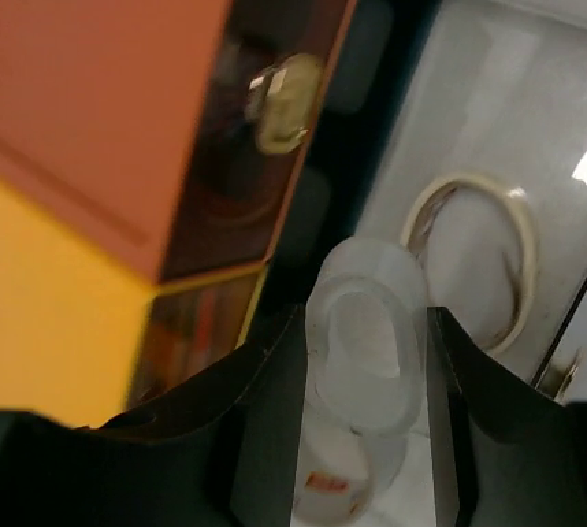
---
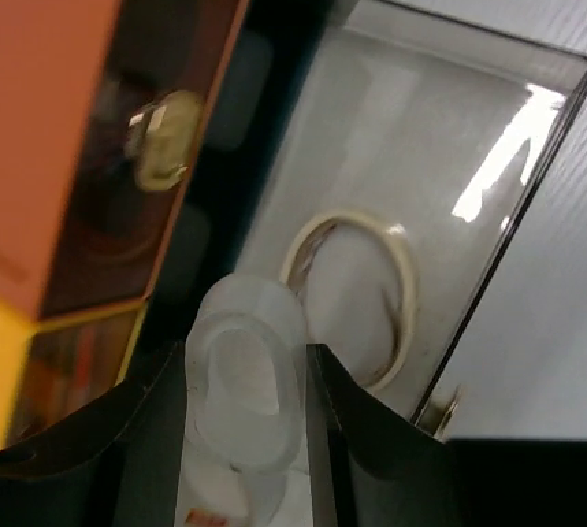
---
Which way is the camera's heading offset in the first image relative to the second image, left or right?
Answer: left
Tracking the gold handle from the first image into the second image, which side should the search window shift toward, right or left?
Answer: left
